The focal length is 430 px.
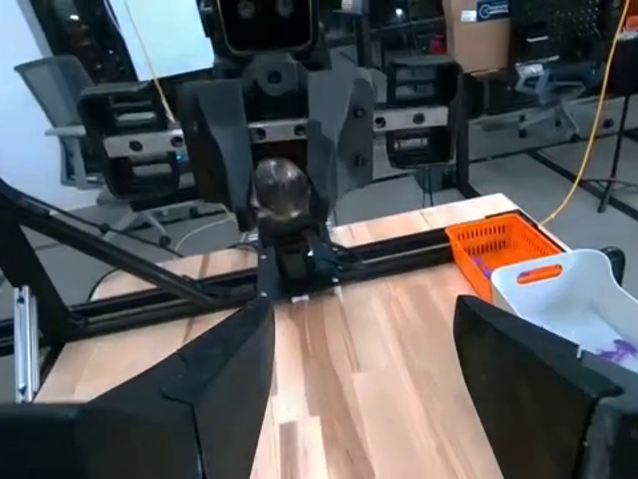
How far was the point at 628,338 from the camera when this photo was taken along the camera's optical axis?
45.9cm

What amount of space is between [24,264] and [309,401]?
42.1cm

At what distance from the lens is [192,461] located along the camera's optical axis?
0.189 ft

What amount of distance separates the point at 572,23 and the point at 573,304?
1981 mm

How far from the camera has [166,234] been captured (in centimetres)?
281.6

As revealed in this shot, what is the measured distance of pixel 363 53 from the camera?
4.351 feet

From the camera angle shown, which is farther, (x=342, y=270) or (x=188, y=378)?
(x=342, y=270)

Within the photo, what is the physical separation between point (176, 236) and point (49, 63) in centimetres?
121.1

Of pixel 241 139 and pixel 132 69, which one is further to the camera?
pixel 132 69

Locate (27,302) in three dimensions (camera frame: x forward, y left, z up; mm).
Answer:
(588, 396, -86)

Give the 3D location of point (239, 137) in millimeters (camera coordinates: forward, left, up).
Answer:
(183, 33, 43)

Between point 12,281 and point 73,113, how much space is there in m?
2.26

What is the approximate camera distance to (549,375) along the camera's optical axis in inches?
2.61

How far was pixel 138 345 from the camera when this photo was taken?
61.3cm

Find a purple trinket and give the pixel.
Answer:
(618, 351)

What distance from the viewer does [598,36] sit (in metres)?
1.96

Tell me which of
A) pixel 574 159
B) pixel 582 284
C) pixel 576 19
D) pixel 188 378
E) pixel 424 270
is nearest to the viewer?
pixel 188 378

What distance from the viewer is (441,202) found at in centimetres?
259.5

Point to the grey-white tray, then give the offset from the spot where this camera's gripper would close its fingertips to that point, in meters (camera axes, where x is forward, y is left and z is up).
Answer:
(602, 313), offset (0.385, -0.321, -0.069)
